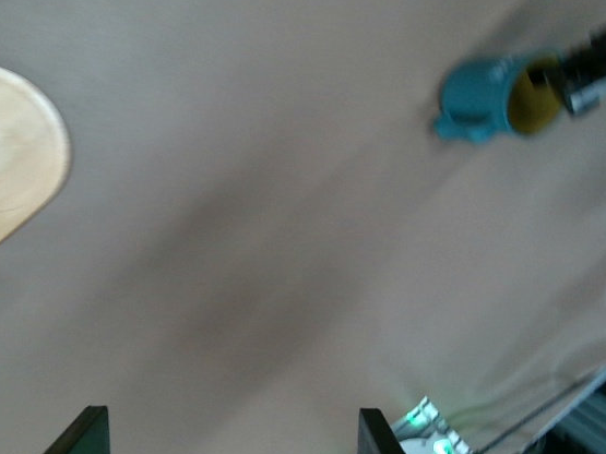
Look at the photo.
In the plane normal to the approach direction, the tool must move to align with the cup @ (483, 98) by 9.0in right and 7.6in up.
The approach depth from the fingertips to the cup @ (483, 98) is about 10.7in.
